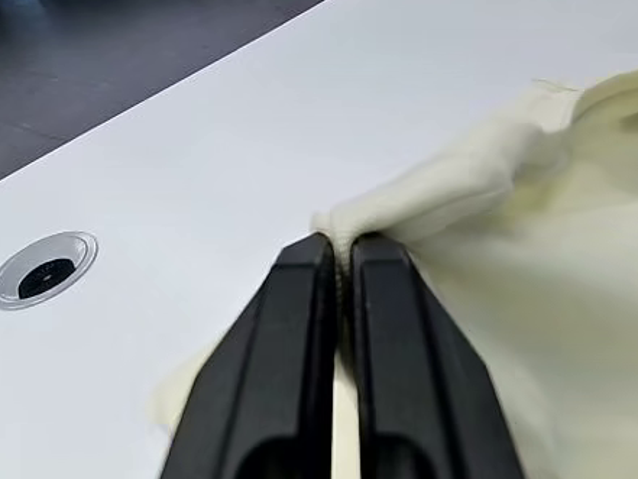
pixel column 359, row 148 camera distance	33 cm
spatial distance pixel column 384, row 122 to pixel column 295, row 39	27 cm
pixel column 379, row 249 observed depth	8 cm
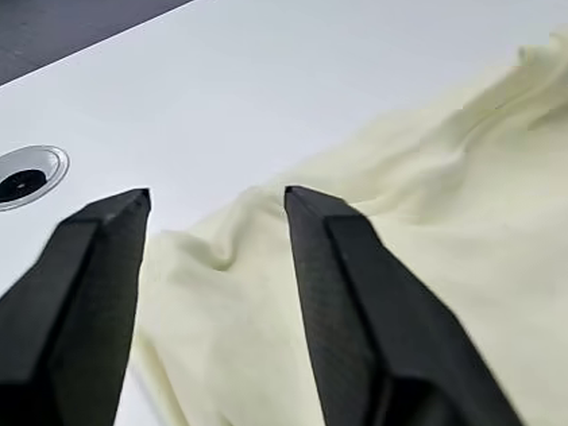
pixel column 367, row 227 camera distance	7 cm
spatial distance pixel column 547, row 111 to pixel column 537, row 262	12 cm
pixel column 509, row 85 observed depth	25 cm
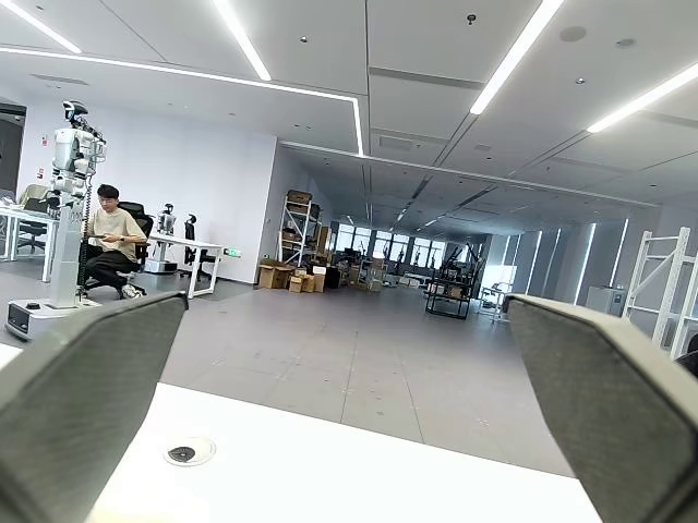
pixel column 272, row 499 camera distance	35 cm
spatial distance pixel column 614, row 374 to pixel column 272, row 499	38 cm
pixel column 614, row 374 observed depth	6 cm
